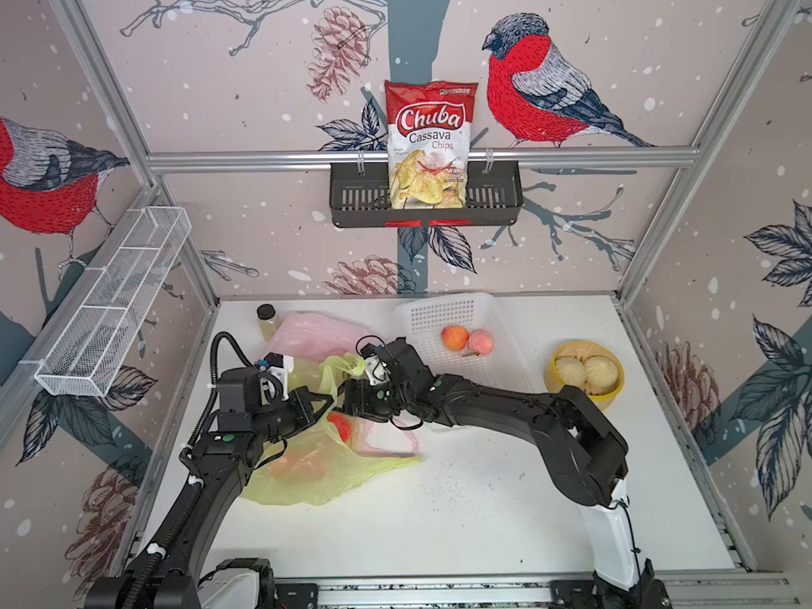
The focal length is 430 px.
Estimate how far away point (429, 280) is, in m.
1.250
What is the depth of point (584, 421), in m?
0.554
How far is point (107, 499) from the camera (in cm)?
83.7
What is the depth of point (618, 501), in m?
0.573
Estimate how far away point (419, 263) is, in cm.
121.5
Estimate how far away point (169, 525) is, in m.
0.474
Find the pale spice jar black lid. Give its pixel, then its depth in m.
(266, 312), 1.068 m
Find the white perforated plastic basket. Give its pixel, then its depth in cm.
(422, 318), 110.3 cm
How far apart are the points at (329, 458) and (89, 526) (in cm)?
44.9
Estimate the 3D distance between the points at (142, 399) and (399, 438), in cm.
57.4
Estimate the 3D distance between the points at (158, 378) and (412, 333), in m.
0.618
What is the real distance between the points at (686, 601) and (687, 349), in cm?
53.2
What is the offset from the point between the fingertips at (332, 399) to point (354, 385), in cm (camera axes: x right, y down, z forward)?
4.2, -2.8, -0.8
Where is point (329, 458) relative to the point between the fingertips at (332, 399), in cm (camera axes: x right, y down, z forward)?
-0.3, 10.6, -2.2
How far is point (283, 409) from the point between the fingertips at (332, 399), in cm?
12.2
